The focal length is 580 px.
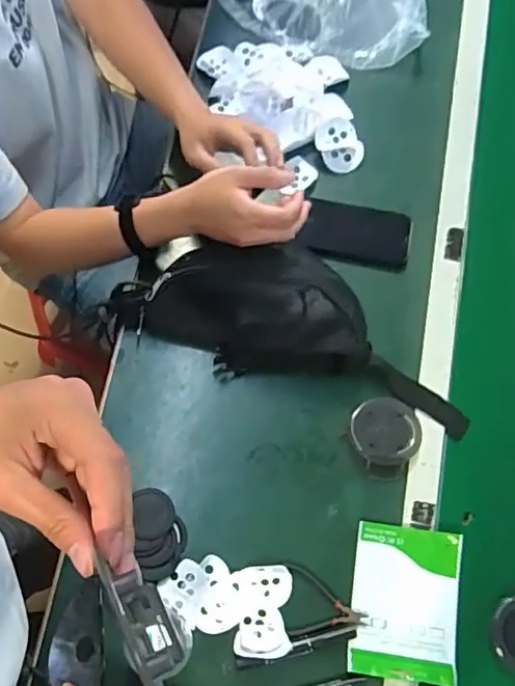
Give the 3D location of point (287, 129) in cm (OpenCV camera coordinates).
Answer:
(3.4, -29.0, 93.9)

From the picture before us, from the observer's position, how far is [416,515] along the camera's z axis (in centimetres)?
72.0

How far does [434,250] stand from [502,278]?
445mm

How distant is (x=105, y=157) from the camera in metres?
0.985

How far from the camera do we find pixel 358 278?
2.872 ft

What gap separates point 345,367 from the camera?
30.89 inches

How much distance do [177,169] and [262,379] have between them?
33.5cm

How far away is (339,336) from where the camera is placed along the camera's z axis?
2.439ft

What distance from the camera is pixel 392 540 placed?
69.1 cm

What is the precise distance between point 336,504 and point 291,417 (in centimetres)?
12.5

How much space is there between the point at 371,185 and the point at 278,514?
0.499 metres

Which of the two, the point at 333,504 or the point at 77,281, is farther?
the point at 77,281

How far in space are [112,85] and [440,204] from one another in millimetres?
587

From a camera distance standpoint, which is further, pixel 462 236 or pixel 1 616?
pixel 462 236

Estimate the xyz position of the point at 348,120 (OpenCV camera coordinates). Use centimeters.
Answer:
(12.2, -30.3, 96.4)

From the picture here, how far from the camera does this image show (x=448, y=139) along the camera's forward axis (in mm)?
977

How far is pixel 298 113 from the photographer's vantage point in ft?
3.106

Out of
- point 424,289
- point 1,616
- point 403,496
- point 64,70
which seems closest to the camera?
point 1,616

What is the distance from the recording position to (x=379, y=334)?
841 mm

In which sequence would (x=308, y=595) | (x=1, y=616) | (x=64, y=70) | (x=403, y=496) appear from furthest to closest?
(x=64, y=70) → (x=403, y=496) → (x=308, y=595) → (x=1, y=616)

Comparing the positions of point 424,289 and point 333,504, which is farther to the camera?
point 424,289

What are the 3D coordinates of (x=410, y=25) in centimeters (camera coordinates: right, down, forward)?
(21.7, -45.5, 105.0)

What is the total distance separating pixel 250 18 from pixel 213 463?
717mm
